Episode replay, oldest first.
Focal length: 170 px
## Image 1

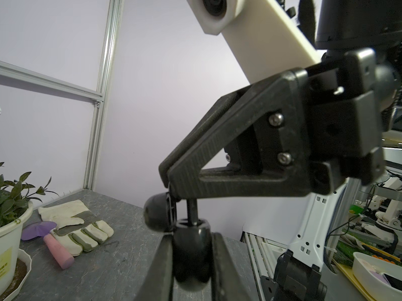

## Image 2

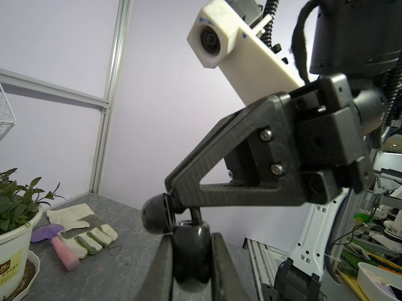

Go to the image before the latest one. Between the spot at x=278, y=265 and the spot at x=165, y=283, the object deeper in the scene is the spot at x=278, y=265.
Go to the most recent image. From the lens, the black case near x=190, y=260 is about 8.0 cm away.
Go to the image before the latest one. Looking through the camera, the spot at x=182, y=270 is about 7.9 cm away.
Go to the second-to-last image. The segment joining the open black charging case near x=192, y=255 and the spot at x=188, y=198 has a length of 2.4 cm.
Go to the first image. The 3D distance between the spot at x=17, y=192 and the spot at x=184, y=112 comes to 55.3 cm.
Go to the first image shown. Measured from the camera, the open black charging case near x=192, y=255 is 7.9 cm away.
